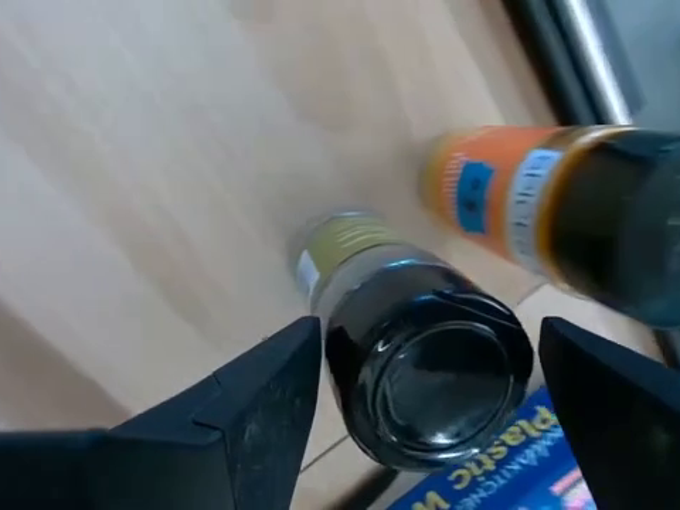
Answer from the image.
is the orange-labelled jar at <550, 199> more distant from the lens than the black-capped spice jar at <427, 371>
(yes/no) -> Yes.
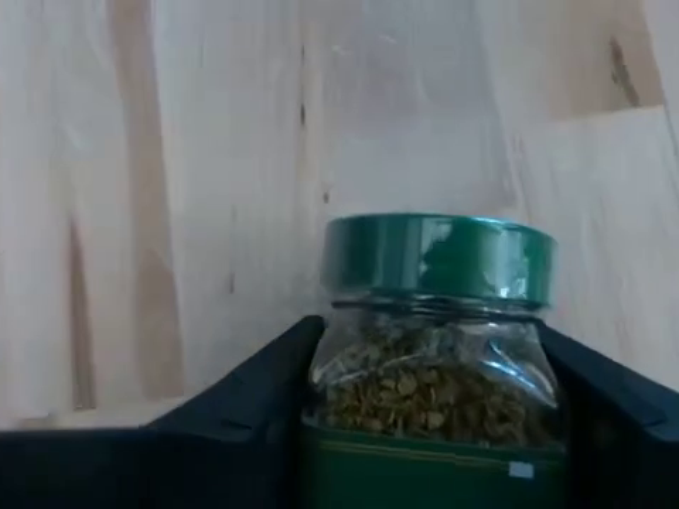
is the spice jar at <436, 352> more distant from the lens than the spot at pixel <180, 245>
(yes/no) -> No.
